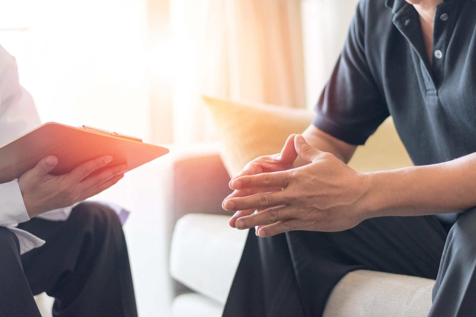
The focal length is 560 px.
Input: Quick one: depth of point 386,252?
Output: About 35.2 in.
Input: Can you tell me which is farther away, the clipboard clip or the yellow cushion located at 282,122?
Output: The yellow cushion.
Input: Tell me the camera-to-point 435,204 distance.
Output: About 30.0 in.
